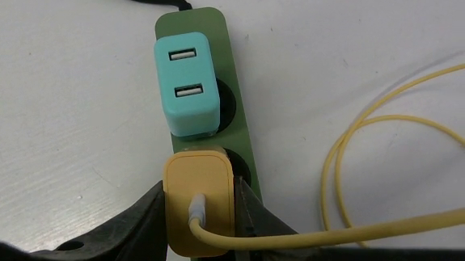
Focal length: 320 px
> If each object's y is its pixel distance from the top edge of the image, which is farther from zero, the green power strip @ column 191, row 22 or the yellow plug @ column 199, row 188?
The yellow plug
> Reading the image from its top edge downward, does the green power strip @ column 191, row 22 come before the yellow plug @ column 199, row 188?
Yes
